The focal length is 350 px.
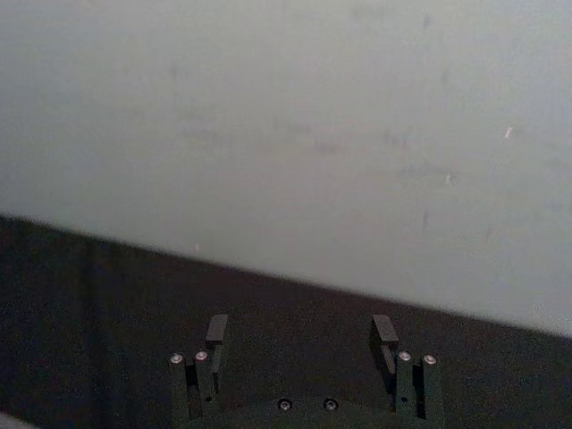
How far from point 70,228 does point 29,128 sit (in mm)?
135

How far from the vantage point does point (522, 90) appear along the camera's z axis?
0.290 meters

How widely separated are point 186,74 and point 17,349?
29.4 centimetres

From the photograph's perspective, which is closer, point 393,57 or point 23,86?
point 393,57

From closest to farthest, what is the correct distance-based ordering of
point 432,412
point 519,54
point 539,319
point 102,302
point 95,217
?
point 432,412
point 519,54
point 102,302
point 539,319
point 95,217

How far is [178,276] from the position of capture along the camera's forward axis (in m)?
0.405

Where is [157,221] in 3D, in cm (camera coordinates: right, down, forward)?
(-15.7, 0.8, 43.7)

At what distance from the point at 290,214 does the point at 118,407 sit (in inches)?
9.33

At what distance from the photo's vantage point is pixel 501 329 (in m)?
0.380

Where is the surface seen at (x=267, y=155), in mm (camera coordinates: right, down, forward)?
(-17, -61, 367)

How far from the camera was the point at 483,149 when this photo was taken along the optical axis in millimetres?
318

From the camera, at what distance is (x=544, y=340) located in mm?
372

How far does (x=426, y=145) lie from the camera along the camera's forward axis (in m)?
0.327

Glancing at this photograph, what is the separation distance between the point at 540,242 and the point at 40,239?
0.570 meters

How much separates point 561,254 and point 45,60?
0.568 meters

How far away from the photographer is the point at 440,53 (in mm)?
290

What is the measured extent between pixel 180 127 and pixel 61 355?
9.52 inches

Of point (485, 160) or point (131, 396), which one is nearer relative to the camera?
point (131, 396)

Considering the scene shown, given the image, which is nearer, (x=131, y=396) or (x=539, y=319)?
(x=131, y=396)

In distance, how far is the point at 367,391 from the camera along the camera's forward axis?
0.999 ft

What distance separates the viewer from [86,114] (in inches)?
15.35

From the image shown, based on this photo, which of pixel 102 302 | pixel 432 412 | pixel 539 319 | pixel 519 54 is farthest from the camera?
pixel 539 319

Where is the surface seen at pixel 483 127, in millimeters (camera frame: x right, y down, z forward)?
(177, -77, 309)
